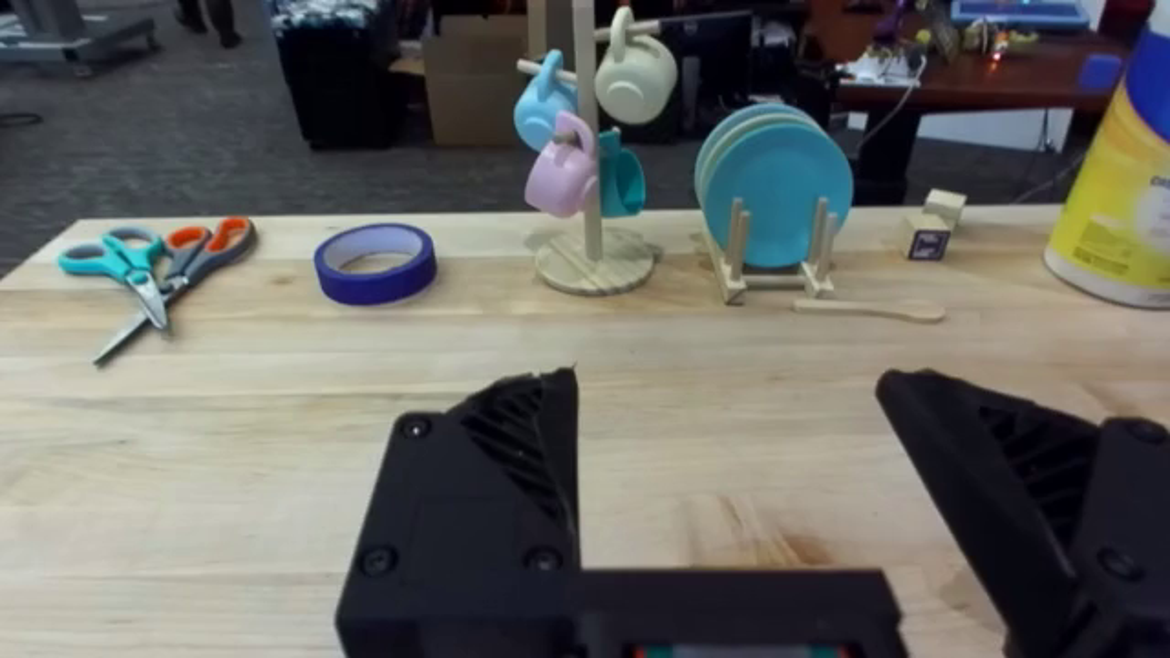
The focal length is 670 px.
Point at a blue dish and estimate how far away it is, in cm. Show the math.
Position in the image: (781, 167)
Edge pixels: (736, 145), (811, 234)
Span in the image = sqrt((811 - 736)^2 + (234 - 145)^2) = 116 px
Actual span ≈ 9.7 cm
Depth = focal length * actual span / span in the image = 670 * 9.7 / 116 = 56.0 cm
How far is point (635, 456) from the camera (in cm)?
39.9
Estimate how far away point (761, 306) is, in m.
0.53
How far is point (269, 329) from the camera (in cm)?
50.9
